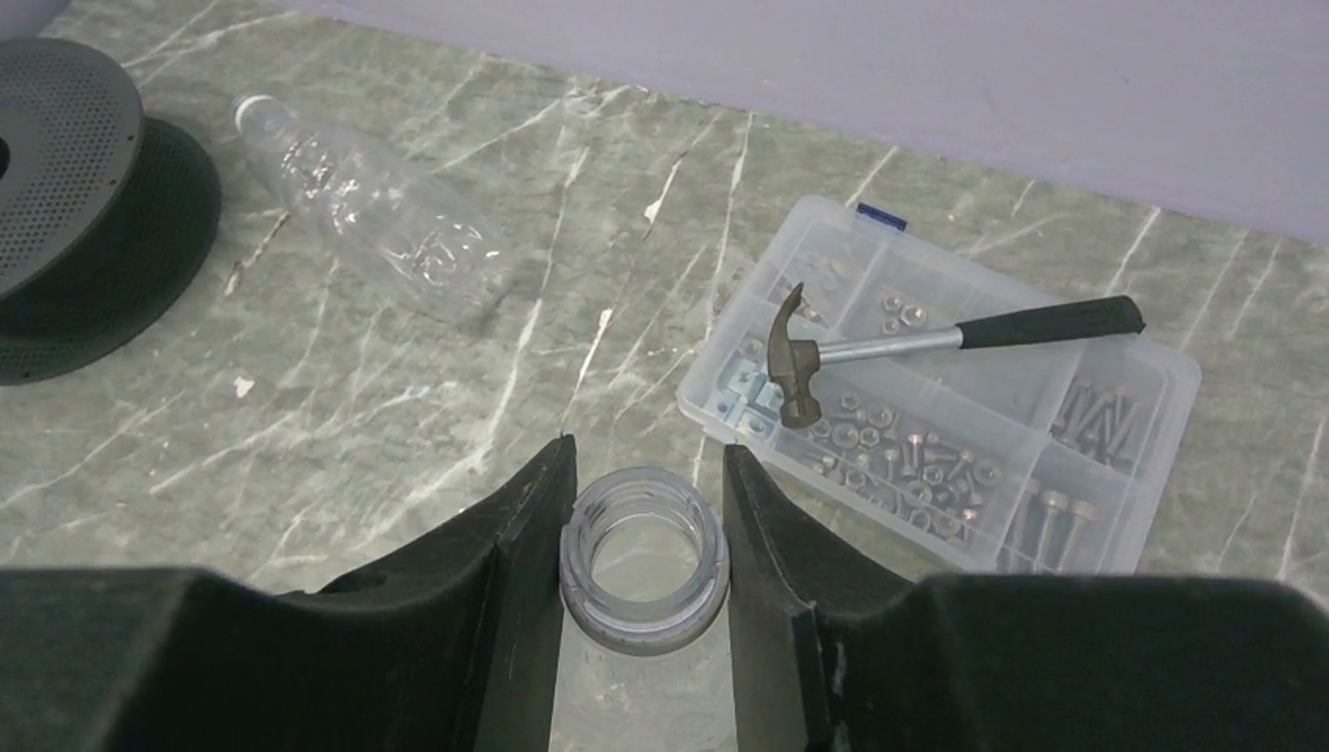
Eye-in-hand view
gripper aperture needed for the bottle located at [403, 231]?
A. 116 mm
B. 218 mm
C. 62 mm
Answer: C
